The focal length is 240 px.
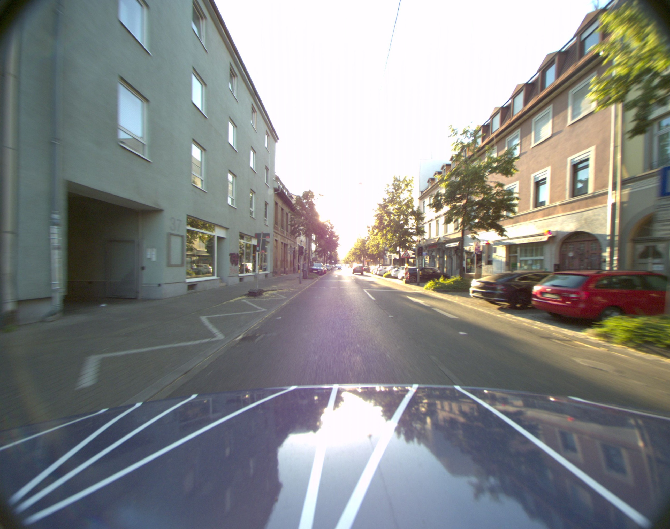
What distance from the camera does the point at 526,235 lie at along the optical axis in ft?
51.7

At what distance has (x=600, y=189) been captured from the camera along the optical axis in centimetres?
1136

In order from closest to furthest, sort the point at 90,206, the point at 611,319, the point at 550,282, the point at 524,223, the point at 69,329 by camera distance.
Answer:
the point at 69,329, the point at 611,319, the point at 550,282, the point at 90,206, the point at 524,223

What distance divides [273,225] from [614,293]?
69.8ft

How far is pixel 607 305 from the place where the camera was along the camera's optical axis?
5917mm

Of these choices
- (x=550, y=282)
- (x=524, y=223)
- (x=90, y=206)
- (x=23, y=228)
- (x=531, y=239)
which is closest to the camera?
(x=23, y=228)

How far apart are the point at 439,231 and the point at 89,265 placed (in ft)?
102

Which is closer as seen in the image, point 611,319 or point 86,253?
point 611,319

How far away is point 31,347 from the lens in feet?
13.9

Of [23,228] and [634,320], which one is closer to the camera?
[23,228]

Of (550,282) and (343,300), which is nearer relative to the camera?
(550,282)

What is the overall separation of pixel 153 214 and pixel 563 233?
64.8 feet

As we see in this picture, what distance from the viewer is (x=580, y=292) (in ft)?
20.0

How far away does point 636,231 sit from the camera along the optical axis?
10173 mm

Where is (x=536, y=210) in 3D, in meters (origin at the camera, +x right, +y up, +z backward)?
(12.78, 3.65, -15.04)

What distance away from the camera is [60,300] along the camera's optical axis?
17.4ft

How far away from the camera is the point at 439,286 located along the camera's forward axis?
575 inches

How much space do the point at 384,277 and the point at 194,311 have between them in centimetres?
2446

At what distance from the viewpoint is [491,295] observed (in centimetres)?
878

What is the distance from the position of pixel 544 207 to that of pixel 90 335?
2096cm

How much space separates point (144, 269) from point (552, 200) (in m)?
20.8

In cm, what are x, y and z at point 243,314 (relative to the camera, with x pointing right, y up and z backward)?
(-310, -157, -784)

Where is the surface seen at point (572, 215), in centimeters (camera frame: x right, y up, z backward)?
(1273, 277, -1268)
